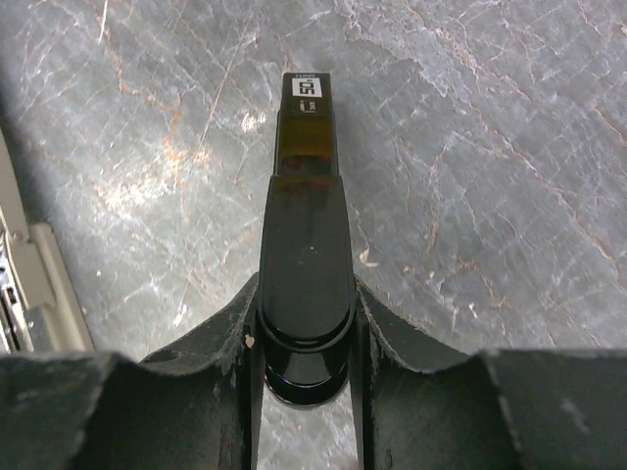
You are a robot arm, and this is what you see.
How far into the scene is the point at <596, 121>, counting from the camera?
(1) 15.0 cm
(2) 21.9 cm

2

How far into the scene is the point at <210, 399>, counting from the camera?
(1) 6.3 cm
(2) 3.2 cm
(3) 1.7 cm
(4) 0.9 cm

1

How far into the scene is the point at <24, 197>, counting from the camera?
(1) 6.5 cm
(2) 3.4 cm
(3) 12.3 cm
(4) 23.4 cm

4

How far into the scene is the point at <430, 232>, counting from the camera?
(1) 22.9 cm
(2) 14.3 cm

1

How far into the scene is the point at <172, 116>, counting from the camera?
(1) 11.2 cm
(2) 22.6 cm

2

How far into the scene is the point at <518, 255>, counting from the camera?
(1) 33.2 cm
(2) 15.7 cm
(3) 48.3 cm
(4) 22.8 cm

4

